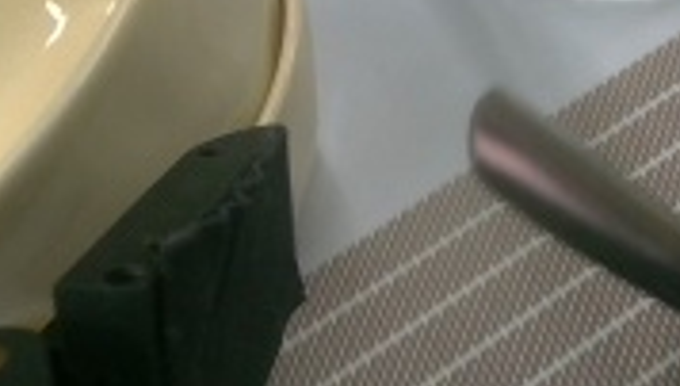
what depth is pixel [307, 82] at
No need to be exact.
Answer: 16 cm
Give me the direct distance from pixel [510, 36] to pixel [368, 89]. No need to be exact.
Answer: 4 cm
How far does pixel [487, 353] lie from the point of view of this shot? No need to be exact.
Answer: 18 cm
